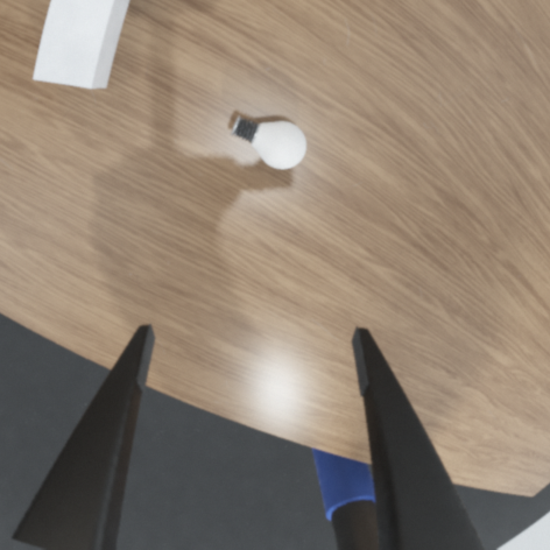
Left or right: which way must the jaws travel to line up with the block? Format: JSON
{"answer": "left"}
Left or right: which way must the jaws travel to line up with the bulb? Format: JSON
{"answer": "right"}
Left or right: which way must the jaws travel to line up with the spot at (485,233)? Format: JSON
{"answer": "right"}
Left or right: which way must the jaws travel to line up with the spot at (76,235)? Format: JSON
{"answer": "left"}
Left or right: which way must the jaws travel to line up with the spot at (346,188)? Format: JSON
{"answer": "right"}
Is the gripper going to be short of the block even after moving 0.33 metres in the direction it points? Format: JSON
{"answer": false}
